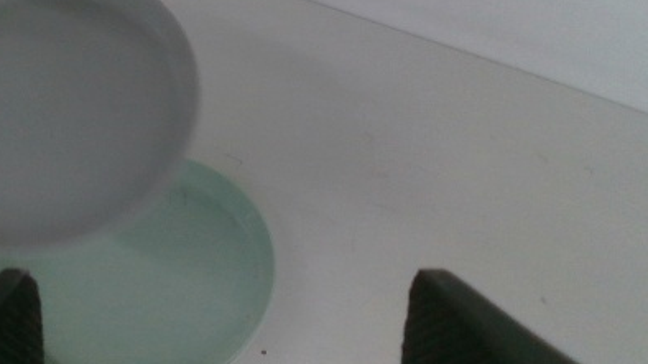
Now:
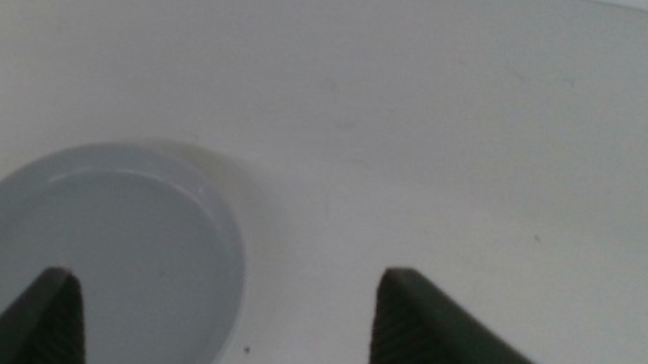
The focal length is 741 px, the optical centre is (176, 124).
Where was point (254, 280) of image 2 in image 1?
[277, 294]
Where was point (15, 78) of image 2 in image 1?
hidden
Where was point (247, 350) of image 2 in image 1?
[263, 353]
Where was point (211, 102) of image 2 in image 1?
[259, 134]
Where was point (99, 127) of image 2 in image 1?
hidden
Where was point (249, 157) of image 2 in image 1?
[287, 186]
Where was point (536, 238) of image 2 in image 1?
[544, 300]
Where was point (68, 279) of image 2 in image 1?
on the gripper
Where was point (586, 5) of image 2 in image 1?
[615, 106]
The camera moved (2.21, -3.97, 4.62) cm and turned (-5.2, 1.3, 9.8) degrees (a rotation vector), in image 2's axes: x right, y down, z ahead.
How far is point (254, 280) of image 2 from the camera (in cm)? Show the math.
Match in image 1: (277, 294)
Lens distortion: small
With the camera's turn undone = (277, 294) rotated by (5.2, -1.3, -9.8) degrees = (280, 207)
Disparity in y = 207 - 280 = -73 px
Pixels from centre = 207 - 124 = 83 px
Depth = (focal length * move down - pixels from centre * move ahead) / disparity = (741 * (-3.97) - 83 * 4.62) / (-73) = (-2941.77 - 383.46) / (-73) = -3325.23 / (-73) = 45.6 cm
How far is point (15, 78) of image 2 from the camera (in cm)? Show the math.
Match in image 1: hidden, so can't triangulate
Depth ≈ 57.0 cm
